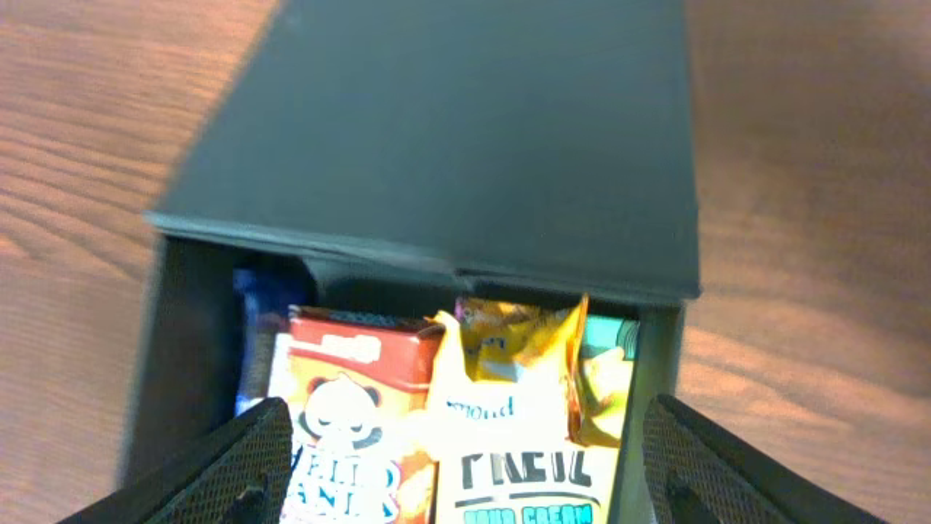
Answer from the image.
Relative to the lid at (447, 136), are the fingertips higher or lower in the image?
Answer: lower
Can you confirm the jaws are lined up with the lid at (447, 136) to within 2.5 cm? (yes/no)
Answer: no
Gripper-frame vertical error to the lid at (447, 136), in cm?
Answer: 3.9 up
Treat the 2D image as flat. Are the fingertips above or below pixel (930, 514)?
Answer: above
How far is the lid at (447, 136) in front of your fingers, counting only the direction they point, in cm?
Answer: 11.4
